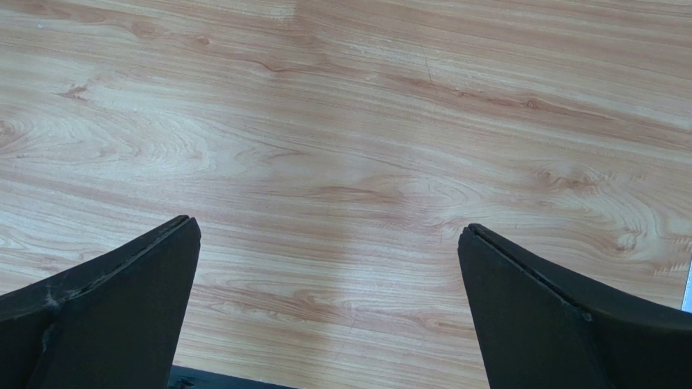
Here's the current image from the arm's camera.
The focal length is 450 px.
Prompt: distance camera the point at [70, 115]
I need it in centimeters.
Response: Approx. 34.6cm.

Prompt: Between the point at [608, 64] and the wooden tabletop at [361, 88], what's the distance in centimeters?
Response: Approx. 19.6cm.

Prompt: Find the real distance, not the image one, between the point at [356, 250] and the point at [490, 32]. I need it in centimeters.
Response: Approx. 20.1cm.

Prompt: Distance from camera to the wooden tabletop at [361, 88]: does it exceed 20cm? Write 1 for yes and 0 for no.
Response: 1

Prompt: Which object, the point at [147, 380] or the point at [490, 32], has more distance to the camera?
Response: The point at [490, 32].

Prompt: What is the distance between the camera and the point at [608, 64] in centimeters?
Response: Approx. 35.3cm.

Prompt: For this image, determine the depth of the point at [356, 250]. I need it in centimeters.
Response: Approx. 35.7cm.

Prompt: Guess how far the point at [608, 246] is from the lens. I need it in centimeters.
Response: Approx. 36.2cm.

